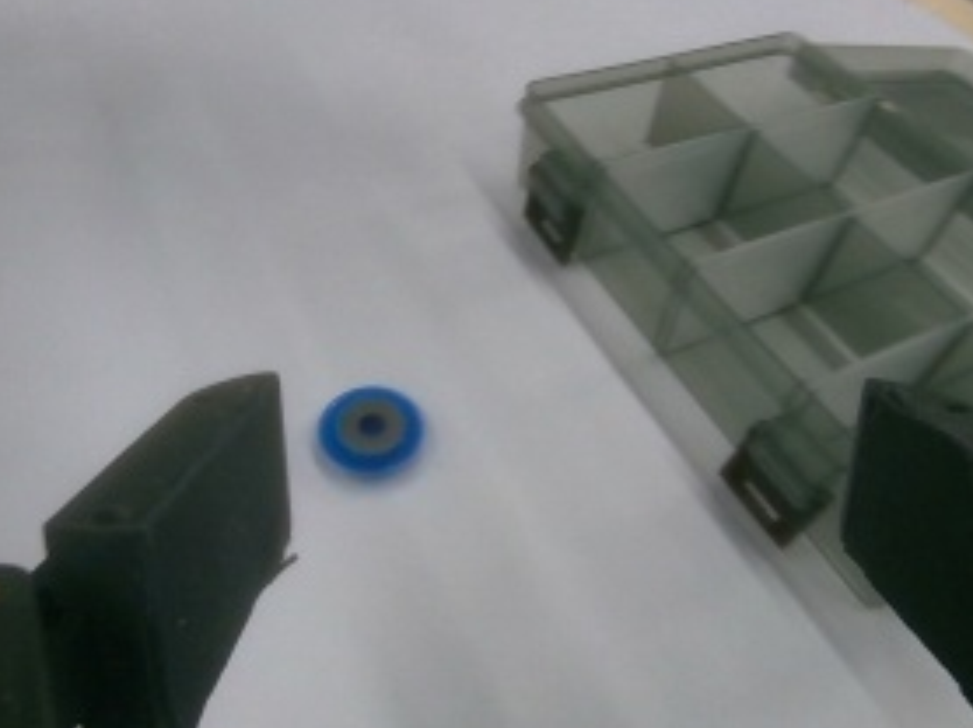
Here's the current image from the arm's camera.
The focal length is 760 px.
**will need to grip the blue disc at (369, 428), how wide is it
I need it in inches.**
1.1 inches.

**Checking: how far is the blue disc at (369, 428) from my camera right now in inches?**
8.3 inches.

